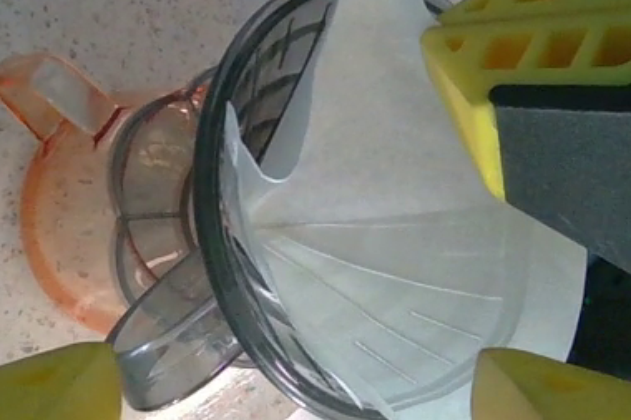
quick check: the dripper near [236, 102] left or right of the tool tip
left
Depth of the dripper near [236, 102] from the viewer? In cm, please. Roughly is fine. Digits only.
13
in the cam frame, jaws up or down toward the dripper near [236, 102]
up
